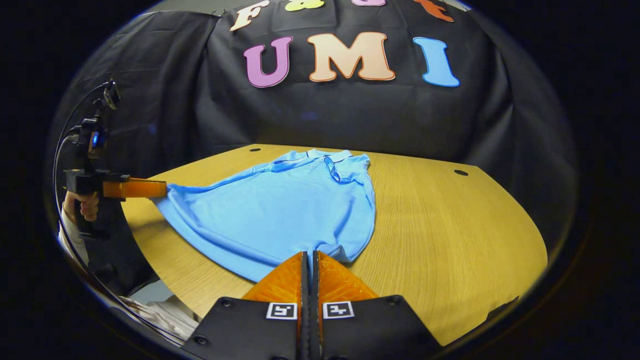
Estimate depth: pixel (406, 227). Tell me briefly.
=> It's roughly 0.248 metres from the lens.
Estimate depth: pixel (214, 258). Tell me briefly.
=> It's roughly 0.174 metres from the lens.
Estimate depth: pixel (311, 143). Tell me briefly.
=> It's roughly 0.824 metres from the lens.
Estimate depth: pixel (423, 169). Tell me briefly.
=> It's roughly 0.518 metres from the lens.
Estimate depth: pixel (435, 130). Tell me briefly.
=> It's roughly 0.597 metres from the lens.
